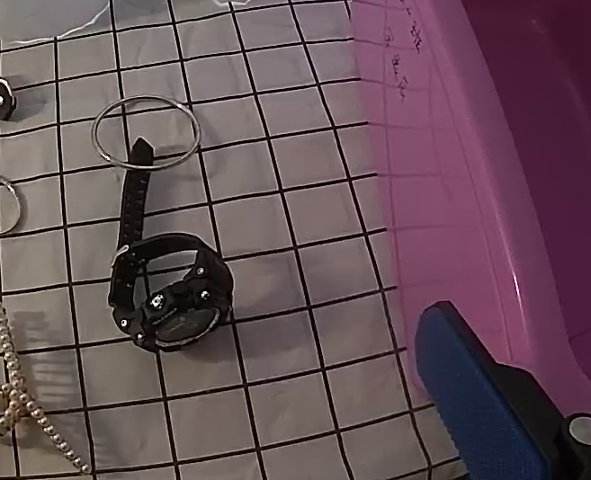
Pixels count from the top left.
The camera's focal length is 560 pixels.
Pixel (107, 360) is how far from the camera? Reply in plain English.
Somewhere near 30.8 cm.
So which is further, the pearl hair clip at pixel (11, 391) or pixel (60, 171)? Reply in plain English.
The more distant is pixel (60, 171).
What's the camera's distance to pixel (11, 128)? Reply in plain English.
Approximately 34.8 cm.
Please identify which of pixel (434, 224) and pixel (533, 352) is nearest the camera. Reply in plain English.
Pixel (533, 352).
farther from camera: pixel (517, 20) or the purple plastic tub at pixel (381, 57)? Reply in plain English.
The more distant is pixel (517, 20).
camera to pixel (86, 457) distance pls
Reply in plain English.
I'd estimate 28.7 cm.
